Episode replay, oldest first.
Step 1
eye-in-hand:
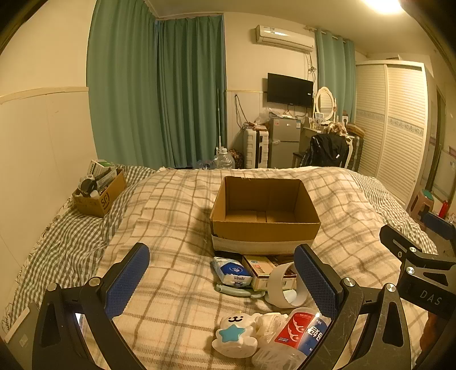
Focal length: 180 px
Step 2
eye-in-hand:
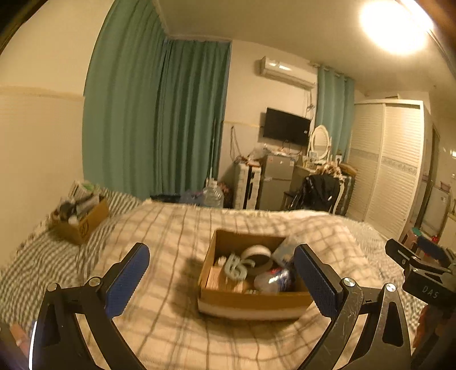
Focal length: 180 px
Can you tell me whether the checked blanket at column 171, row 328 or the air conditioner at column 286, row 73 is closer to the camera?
the checked blanket
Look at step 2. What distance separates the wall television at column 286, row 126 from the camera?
approximately 223.4 cm
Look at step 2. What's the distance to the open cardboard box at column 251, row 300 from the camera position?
approximately 24.6 cm
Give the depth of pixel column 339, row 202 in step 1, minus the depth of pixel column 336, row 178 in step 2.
-96.8 cm
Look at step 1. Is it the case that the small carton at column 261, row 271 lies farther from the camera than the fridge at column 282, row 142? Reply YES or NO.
NO
